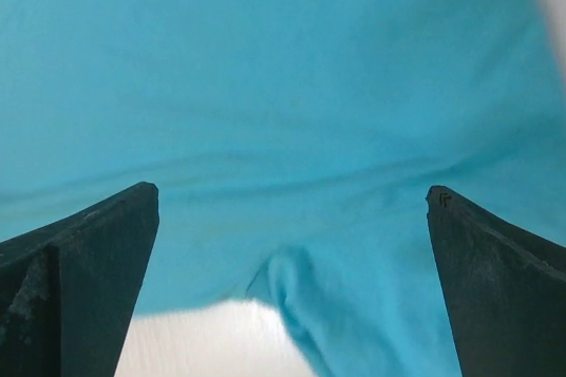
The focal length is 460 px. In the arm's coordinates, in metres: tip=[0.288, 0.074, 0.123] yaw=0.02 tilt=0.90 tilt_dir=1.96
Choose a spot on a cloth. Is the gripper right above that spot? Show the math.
Cloth: at (264, 48)
Going straight down, the gripper lands at: (383, 159)
Offset right in the image ≈ -0.072 m
Offset up in the image ≈ 0.064 m
Image right, in the arm's axes = (cos(yaw), sin(yaw)) = (cos(0.02), sin(0.02)) = (1.000, 0.020)
Image up, in the arm's axes = (-sin(yaw), cos(yaw)) = (-0.020, 1.000)
Move = offset right × image right + offset up × image up = -0.072 × (1.000, 0.020) + 0.064 × (-0.020, 1.000) = (-0.073, 0.063) m
New position = tip + move = (0.288, 0.074) + (-0.073, 0.063) = (0.215, 0.137) m
Length of the move = √((-0.073)² + 0.063²) = 0.096 m
Lined up (within 0.02 m)? 0.096 ≥ 0.02, so no
